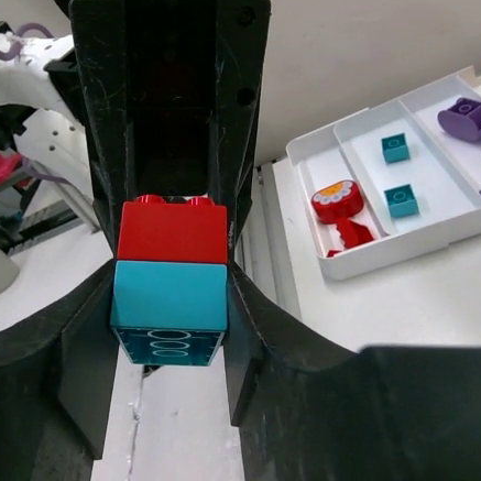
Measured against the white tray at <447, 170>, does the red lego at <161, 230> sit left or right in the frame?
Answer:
left
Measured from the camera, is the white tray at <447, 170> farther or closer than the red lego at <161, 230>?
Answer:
farther
